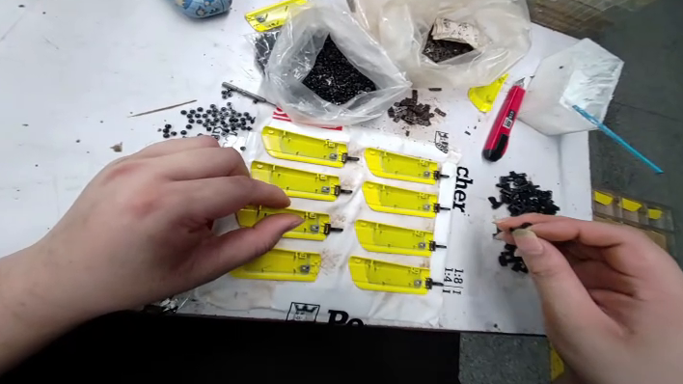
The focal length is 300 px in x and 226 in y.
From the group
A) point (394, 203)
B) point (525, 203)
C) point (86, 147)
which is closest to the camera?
point (86, 147)

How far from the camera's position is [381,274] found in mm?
275

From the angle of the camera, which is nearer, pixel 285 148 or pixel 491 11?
pixel 285 148

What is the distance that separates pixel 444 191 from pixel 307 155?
14.2 centimetres

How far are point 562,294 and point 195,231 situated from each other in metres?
0.228

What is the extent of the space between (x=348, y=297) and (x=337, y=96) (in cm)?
22.5

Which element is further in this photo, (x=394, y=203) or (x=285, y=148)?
(x=394, y=203)

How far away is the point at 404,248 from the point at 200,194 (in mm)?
198

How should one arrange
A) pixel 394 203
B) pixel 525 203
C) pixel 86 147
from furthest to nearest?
pixel 525 203
pixel 394 203
pixel 86 147

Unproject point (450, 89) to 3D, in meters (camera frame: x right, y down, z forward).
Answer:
(0.116, -0.145, 0.319)

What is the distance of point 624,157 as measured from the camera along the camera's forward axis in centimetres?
182.8

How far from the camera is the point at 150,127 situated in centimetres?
21.1

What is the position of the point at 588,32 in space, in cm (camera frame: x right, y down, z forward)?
(32.9, -28.2, 40.0)

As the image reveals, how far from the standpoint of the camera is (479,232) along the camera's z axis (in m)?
0.322

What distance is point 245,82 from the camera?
0.237 m

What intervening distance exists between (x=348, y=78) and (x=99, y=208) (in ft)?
0.782

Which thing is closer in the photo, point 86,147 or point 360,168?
point 86,147

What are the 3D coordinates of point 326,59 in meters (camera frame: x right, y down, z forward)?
(-0.013, -0.162, 0.259)

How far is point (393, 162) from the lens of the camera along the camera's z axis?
28.5 cm

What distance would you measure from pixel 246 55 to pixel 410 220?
9.61 inches

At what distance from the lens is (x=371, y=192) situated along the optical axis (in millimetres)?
275

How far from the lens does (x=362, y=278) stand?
27.1cm

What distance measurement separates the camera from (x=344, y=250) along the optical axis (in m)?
0.265
